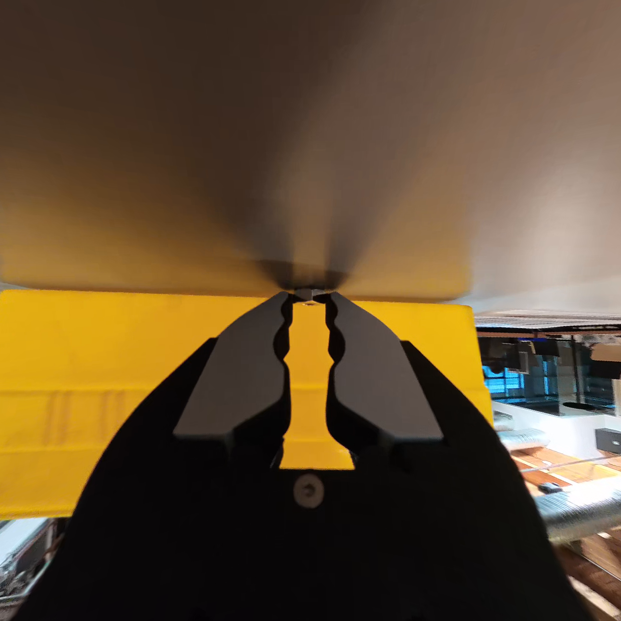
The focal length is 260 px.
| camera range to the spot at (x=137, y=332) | 5.4 in. |
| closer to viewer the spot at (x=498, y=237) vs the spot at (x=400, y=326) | The spot at (x=498, y=237). |
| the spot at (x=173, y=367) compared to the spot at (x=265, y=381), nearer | The spot at (x=265, y=381). |
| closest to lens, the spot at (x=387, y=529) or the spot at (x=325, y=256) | The spot at (x=387, y=529). |
